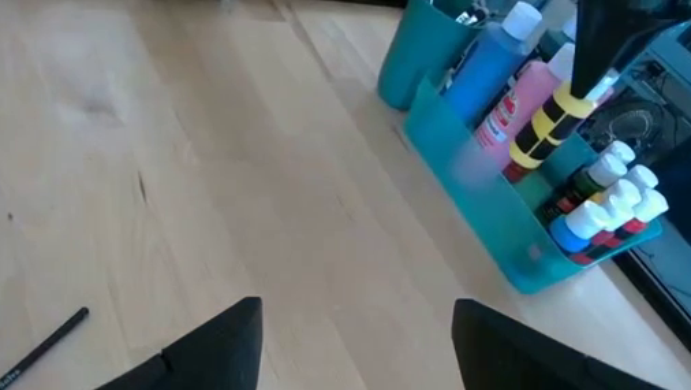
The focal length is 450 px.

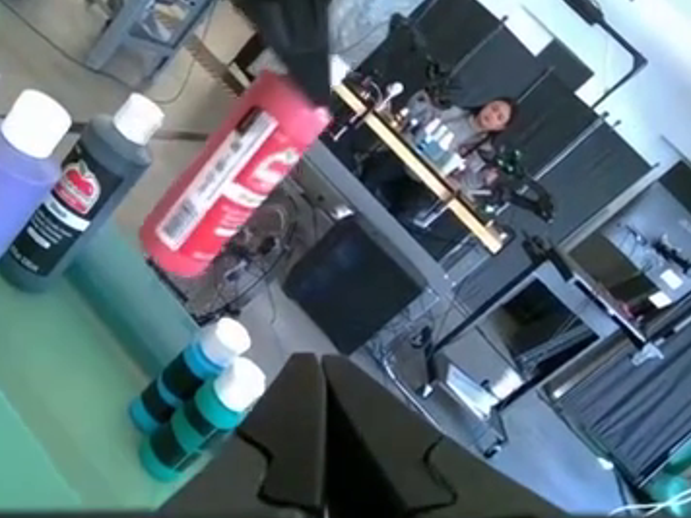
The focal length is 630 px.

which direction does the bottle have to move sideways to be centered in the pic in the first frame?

left

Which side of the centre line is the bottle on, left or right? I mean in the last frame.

left

